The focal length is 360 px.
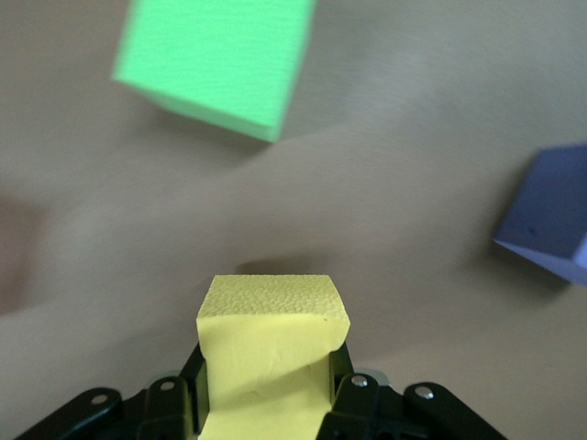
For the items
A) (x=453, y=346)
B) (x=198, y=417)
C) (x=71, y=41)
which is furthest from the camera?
(x=453, y=346)

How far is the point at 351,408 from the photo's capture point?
9.9 cm

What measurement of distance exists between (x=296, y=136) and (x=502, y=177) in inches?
4.72

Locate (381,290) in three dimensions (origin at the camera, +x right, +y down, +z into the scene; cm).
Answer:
(5.0, 4.0, 20.7)

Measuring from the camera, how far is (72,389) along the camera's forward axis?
20.7cm

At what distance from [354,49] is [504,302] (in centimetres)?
17.2

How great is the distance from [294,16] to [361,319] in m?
0.16

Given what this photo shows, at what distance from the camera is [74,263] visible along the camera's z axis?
19.8 cm

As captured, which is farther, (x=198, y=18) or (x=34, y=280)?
(x=34, y=280)

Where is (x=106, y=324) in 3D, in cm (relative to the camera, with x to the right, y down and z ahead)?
(-10.9, 5.9, 20.3)

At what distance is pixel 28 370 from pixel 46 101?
154mm

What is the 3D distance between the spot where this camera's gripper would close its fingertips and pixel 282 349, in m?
0.03

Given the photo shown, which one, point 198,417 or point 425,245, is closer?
point 198,417

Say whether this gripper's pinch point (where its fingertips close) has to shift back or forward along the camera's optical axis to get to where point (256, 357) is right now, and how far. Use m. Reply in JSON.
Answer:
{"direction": "back", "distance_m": 0.030}

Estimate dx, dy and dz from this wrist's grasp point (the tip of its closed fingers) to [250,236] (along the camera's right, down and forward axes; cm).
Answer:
(-1.4, -5.2, 3.7)

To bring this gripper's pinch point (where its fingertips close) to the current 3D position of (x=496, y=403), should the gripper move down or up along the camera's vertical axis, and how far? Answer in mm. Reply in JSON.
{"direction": "down", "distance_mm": 54}

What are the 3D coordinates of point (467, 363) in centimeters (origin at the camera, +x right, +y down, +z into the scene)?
(10.5, 8.7, 21.5)

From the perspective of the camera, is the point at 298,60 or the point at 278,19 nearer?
the point at 278,19

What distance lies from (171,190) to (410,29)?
0.514 feet

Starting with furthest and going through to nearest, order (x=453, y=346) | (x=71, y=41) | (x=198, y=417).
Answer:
(x=453, y=346) > (x=71, y=41) > (x=198, y=417)

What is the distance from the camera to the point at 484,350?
0.21m

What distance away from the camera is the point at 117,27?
7.26 inches

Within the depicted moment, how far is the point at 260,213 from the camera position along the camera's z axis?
199 mm

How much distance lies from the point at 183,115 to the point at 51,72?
0.236ft

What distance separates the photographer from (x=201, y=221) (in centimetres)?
19.8

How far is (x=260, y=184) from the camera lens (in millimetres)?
197

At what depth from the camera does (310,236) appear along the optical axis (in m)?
0.20
